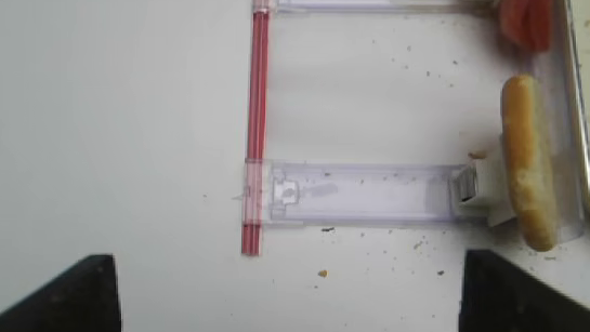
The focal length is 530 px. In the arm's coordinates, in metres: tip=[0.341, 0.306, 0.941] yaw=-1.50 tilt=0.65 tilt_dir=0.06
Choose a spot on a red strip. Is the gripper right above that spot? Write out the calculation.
Red strip: pixel (258, 105)
Spot straight below the gripper: (284, 305)
Error right in the picture ≈ -0.016 m
Error up in the picture ≈ 0.120 m
Picture right, in the arm's axes = (cos(yaw), sin(yaw)) = (cos(-1.50), sin(-1.50)) = (0.071, -0.997)
Picture up, in the arm's axes = (-sin(yaw), cos(yaw)) = (0.997, 0.071)
Move = error right * picture right + error up * picture up = -0.016 * (0.071, -0.997) + 0.120 * (0.997, 0.071) = (0.119, 0.024) m
New position = tip + move = (0.341, 0.306) + (0.119, 0.024) = (0.460, 0.330) m
Distance to move = sqrt(0.119^2 + 0.024^2) = 0.121 m
Lined up (within 0.02 m)? 0.121 >= 0.02, so no
